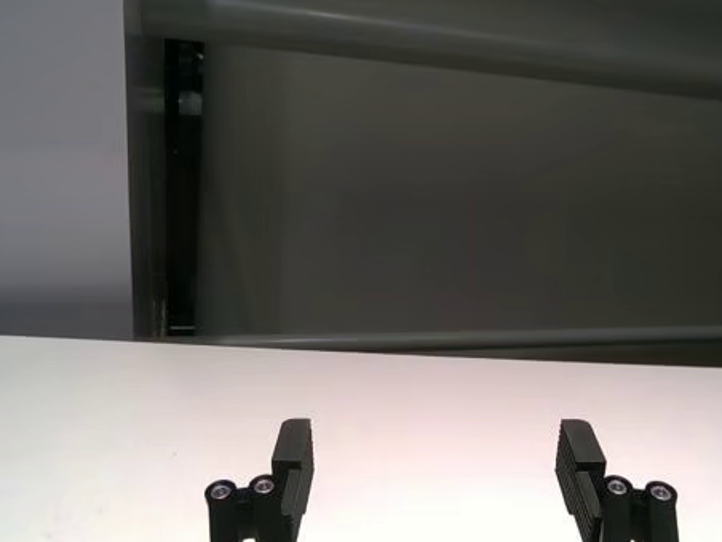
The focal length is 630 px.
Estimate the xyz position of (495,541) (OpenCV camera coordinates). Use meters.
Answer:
(0.066, 0.132, 0.301)

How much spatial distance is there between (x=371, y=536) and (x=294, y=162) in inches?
24.64

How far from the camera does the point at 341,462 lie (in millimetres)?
349

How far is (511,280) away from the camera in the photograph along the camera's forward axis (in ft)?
3.193

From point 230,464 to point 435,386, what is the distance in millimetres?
155

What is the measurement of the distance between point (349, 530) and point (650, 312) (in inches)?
35.52

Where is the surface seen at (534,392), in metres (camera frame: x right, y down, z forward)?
(0.123, 0.086, 0.436)

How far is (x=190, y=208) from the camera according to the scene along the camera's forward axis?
897 millimetres

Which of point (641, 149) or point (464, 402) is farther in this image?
point (641, 149)

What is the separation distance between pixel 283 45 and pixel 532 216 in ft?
1.612

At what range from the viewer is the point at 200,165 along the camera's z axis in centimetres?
87.4

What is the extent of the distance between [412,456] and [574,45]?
0.488 metres

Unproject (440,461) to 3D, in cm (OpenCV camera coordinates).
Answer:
(4.6, 10.9, 35.7)

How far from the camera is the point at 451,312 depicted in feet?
3.209

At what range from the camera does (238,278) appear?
918 millimetres

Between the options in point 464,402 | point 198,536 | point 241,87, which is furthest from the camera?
point 241,87

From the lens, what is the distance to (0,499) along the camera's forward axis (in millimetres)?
306

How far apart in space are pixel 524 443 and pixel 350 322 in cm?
59.1

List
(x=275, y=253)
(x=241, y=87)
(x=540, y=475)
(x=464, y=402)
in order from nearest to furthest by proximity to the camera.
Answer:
(x=540, y=475)
(x=464, y=402)
(x=241, y=87)
(x=275, y=253)

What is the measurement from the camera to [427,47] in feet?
2.037

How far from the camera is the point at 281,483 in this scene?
0.501 ft

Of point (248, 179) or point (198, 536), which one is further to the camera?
point (248, 179)

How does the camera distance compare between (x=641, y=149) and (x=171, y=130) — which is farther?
(x=641, y=149)
